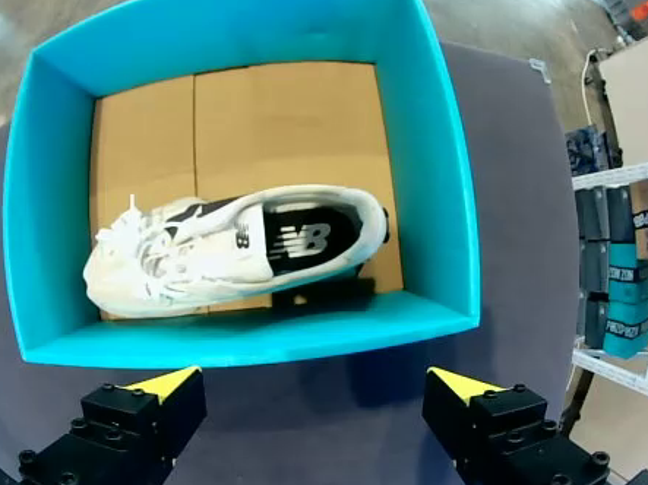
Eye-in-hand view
What depth does the camera see the white sneaker near (236, 246) at?
(A) 14.0 cm
(B) 20.7 cm
(C) 45.1 cm
(D) 30.6 cm
B
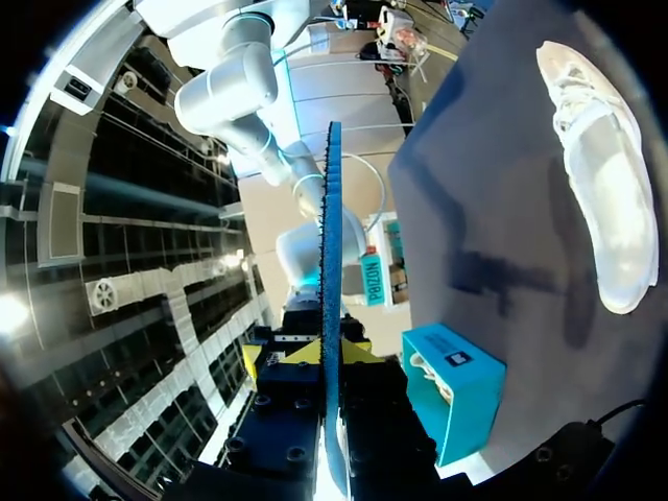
What depth does the camera see the surface at (400, 227) at?
(A) 50.2 cm
(B) 95.4 cm
(C) 344.0 cm
(D) 181.2 cm
B
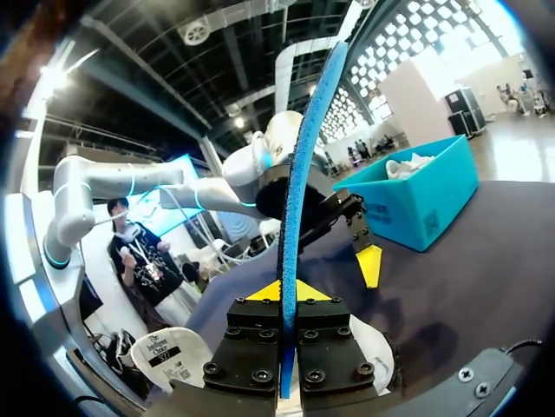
What depth does the camera see the surface at (209, 73) at?
(A) 209.2 cm
(B) 116.6 cm
(C) 673.3 cm
(D) 375.3 cm
D
